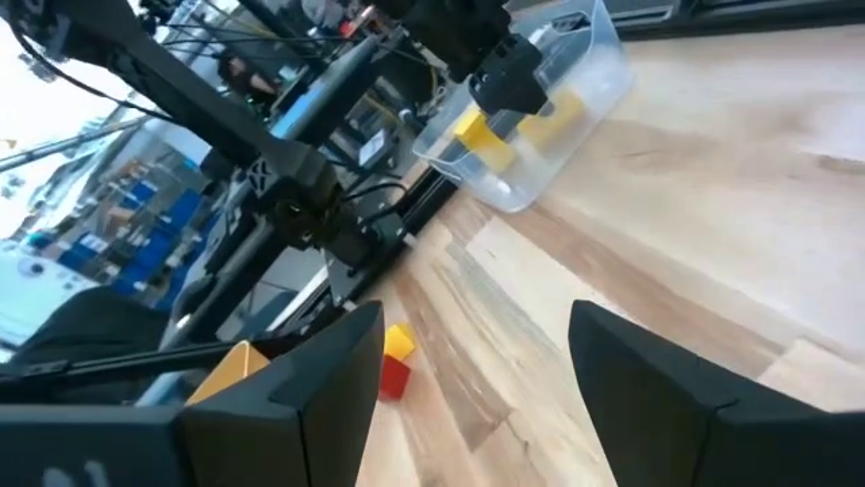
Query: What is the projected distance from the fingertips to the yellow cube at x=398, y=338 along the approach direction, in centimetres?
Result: Around 25.2 centimetres.
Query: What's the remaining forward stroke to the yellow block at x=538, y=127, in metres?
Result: Around 0.309 metres.
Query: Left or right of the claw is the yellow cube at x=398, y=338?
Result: Left.
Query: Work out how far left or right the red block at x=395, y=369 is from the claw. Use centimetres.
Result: Left 4.9 centimetres.
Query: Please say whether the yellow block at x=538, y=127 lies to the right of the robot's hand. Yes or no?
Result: Yes.
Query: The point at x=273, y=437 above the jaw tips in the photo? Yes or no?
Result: No.
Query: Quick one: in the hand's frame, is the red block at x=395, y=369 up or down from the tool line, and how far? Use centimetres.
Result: Down 17.4 centimetres.
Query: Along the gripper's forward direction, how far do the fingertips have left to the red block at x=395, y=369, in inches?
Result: Around 8.5 inches.
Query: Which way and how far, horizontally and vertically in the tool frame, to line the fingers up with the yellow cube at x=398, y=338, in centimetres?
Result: Left 5.0 centimetres; down 16.5 centimetres.
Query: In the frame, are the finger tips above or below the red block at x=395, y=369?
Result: Above.
